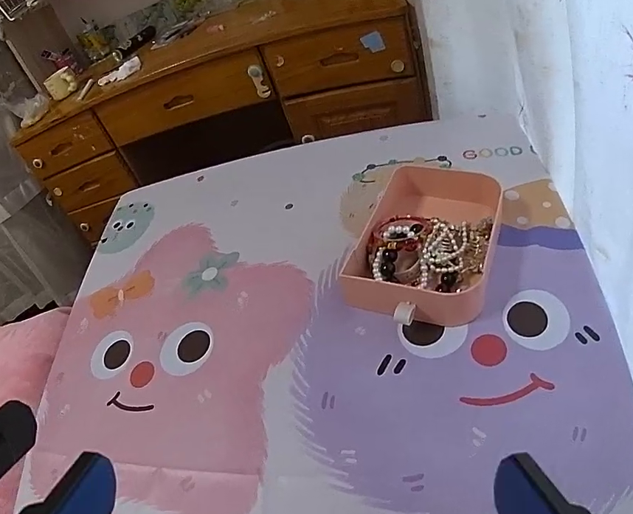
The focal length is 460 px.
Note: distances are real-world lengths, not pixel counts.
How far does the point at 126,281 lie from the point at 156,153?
2.922ft

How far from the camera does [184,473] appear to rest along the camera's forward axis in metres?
0.38

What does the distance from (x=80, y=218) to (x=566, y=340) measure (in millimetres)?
1471

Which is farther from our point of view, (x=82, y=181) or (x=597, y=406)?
(x=82, y=181)

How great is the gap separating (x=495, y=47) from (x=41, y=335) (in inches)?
37.71

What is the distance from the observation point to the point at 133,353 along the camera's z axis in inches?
19.67

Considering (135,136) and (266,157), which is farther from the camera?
(135,136)

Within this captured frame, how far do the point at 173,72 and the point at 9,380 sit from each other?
31.46 inches

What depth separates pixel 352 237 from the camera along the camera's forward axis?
1.724 feet

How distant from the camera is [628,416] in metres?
0.30

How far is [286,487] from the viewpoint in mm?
346

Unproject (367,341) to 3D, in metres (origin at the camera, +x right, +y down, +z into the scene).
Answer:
(0.048, 0.080, 0.424)

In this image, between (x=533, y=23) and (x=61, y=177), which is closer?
(x=533, y=23)

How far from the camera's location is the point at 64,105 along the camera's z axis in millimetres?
1137

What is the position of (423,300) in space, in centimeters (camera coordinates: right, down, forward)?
(9.6, 3.8, 39.8)

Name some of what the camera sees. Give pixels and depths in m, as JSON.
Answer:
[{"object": "pink drawer-like tray", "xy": [440, 184], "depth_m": 0.513}, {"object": "cartoon-printed table", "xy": [229, 184], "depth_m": 0.673}]

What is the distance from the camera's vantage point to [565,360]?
35.2 centimetres

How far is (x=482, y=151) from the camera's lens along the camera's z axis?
573 mm
